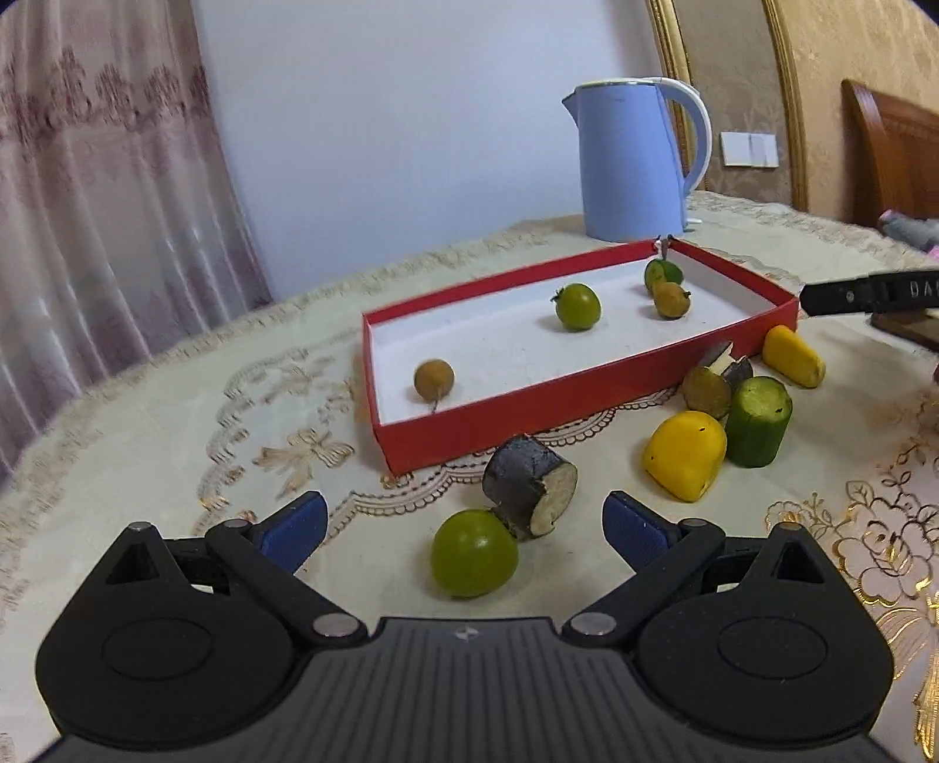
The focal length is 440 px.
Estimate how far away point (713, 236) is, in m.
0.51
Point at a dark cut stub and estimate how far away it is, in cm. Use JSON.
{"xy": [529, 485], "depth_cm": 17.1}
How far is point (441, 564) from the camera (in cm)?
15.3
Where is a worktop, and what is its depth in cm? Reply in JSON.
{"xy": [176, 423], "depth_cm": 34.2}
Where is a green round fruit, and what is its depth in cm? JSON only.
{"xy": [474, 561], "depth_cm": 15.1}
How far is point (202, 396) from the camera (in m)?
0.38
